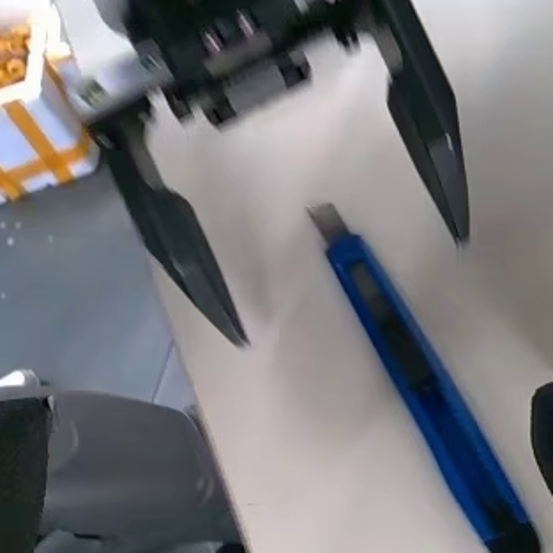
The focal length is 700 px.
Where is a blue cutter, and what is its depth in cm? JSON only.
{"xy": [477, 481], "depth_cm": 20.3}
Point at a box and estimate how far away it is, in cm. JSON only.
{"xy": [2, 145], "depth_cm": 130.4}
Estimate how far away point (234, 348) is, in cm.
25.2
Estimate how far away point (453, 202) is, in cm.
20.4
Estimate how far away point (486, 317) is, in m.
0.233
